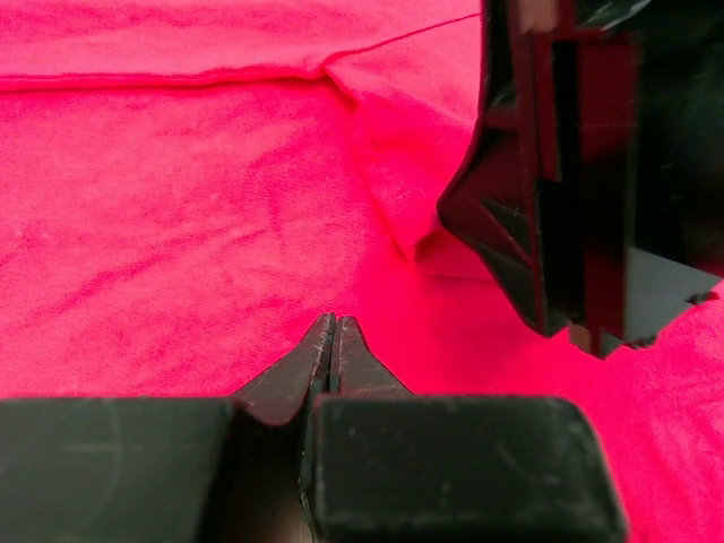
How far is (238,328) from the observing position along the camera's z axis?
0.188 meters

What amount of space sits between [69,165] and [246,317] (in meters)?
0.099

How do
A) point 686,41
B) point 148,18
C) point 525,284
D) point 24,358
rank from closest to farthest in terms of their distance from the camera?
point 686,41
point 525,284
point 24,358
point 148,18

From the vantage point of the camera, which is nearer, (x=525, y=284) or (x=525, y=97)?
(x=525, y=97)

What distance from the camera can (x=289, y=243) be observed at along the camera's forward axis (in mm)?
197

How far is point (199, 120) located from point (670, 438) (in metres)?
0.266

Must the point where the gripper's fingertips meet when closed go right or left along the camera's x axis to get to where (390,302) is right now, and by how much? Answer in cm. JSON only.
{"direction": "right", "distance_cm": 2.2}

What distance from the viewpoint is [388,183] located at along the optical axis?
201mm

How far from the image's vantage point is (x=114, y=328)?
18.0cm

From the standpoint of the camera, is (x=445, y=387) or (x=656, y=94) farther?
(x=445, y=387)

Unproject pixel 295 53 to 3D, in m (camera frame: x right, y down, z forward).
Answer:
(-0.027, -0.103, 0.205)

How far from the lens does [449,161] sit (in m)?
0.201

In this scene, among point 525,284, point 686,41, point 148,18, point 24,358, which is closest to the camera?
point 686,41

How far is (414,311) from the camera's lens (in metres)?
0.201

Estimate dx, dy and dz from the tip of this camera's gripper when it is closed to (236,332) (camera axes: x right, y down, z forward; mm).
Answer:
(-44, 7, 38)

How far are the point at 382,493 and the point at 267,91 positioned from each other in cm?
20.6

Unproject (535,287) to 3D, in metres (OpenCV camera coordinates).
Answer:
(0.050, 0.003, 0.121)

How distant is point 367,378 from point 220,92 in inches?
6.54

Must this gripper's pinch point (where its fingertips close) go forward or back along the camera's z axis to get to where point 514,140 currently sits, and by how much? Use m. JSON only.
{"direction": "back", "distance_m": 0.027}

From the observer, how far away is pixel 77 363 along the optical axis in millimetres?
175

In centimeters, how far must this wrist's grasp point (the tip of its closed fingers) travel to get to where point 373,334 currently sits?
5.0

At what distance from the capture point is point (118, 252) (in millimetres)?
185

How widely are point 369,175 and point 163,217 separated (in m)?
0.093

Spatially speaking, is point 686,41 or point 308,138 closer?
point 686,41

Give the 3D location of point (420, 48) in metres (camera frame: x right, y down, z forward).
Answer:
(0.033, -0.114, 0.221)

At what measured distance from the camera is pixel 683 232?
3.34 inches

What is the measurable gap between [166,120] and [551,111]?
0.555 feet
